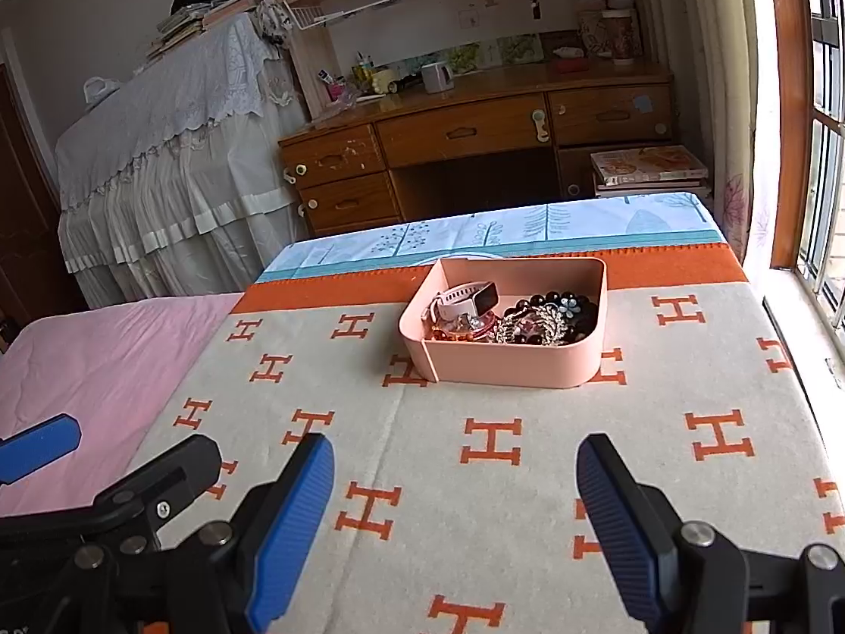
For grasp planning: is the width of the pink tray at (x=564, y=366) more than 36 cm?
No.

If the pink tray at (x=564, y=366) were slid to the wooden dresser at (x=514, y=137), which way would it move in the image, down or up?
up

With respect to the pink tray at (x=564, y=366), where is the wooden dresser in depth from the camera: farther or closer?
farther

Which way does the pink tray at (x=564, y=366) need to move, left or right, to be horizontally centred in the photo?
left

